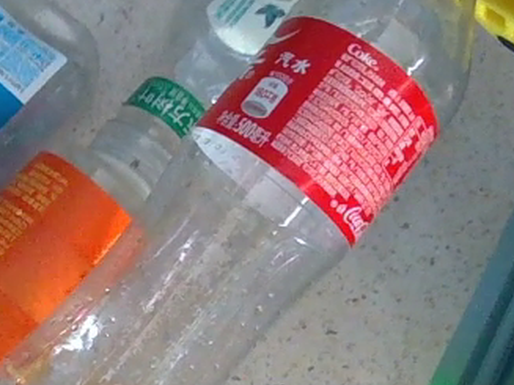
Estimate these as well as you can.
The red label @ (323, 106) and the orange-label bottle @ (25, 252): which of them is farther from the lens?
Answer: The orange-label bottle, by depth.
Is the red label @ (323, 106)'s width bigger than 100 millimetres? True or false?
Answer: False
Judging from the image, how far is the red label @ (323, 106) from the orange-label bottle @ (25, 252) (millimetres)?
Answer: About 115 millimetres apart.
